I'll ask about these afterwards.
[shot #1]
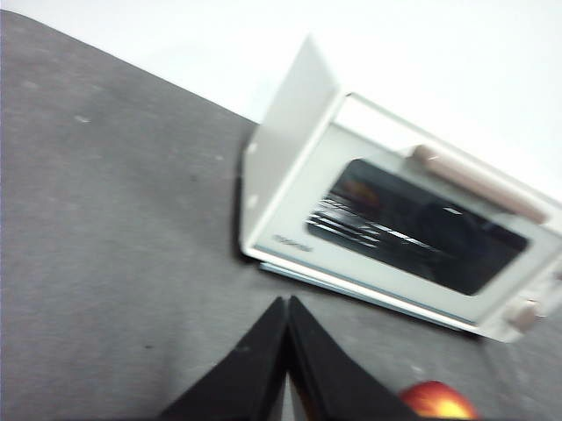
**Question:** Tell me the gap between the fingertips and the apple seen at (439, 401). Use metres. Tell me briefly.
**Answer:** 0.239 m.

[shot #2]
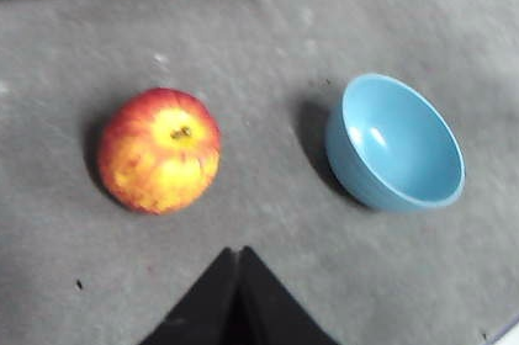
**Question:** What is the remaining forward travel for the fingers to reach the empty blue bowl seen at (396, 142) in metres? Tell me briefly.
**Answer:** Estimated 0.362 m.

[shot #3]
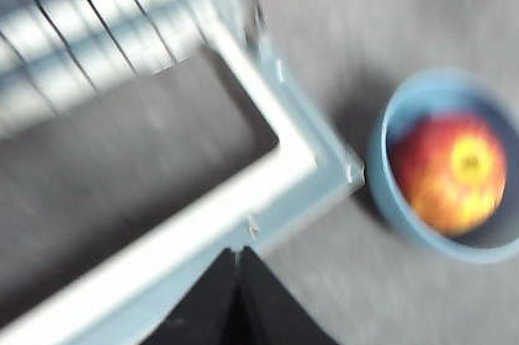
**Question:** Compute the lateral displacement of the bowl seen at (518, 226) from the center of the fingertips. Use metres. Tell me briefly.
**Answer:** About 0.183 m to the right.

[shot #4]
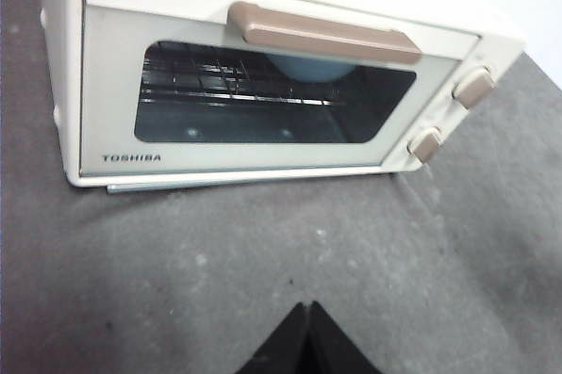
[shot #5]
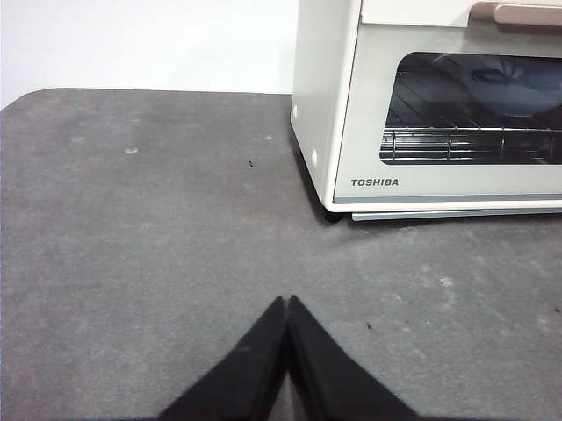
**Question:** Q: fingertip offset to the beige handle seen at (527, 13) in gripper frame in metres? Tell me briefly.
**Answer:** The move is 0.145 m to the right, 0.099 m up and 0.165 m forward.

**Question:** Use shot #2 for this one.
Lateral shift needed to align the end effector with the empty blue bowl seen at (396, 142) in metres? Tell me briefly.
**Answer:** That's 0.140 m to the right.

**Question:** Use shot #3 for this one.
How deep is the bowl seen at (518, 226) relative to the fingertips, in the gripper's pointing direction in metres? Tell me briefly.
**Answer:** 0.220 m ahead.

